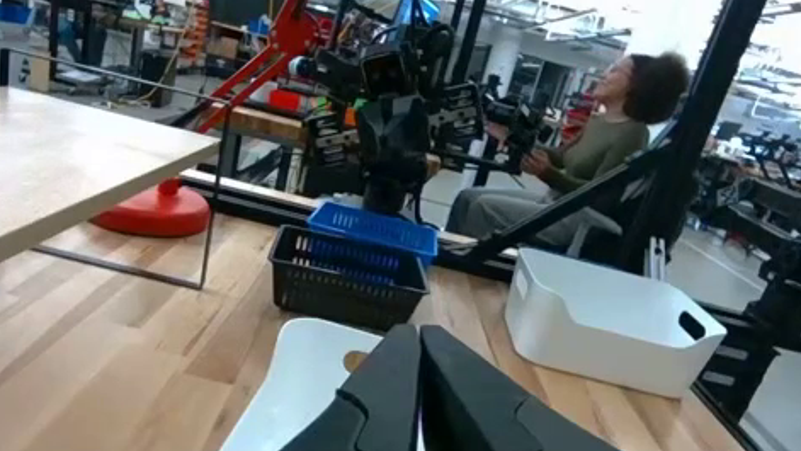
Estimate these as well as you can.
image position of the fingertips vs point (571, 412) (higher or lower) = higher
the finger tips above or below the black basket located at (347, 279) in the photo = below
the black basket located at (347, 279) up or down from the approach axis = down
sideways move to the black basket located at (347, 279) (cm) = 3.9 to the left
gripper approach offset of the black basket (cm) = 39.6
